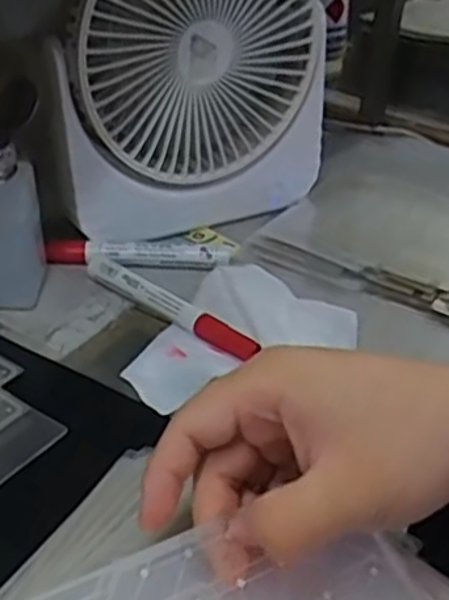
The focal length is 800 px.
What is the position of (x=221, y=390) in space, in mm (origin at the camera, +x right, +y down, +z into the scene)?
(-1, 33, 288)

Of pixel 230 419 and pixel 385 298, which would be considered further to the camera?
pixel 385 298

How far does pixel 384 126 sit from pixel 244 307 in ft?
1.120

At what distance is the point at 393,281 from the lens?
1.788ft

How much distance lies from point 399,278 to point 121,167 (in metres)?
0.200

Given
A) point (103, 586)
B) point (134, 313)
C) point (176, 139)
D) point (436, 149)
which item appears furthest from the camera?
point (436, 149)

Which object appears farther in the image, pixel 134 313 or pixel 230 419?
pixel 134 313

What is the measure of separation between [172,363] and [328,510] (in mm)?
204

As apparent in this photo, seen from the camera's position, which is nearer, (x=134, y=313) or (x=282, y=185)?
(x=134, y=313)

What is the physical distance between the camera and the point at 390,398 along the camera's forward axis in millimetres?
285

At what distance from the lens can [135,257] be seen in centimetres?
55.3

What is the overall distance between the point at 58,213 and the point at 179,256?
0.095m

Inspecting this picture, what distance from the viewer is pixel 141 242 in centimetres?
55.7

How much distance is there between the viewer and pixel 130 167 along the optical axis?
55.1cm

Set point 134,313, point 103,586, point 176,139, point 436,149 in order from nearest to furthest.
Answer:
point 103,586
point 134,313
point 176,139
point 436,149

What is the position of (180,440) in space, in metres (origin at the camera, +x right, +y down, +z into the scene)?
(-0.016, 0.052, 0.291)

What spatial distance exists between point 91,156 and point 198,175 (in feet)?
0.252

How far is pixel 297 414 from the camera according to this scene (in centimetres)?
28.3

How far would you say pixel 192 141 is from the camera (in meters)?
0.576

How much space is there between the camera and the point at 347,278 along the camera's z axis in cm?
55.4

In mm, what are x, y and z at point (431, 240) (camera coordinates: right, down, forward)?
(147, -40, 589)

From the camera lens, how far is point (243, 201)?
607mm
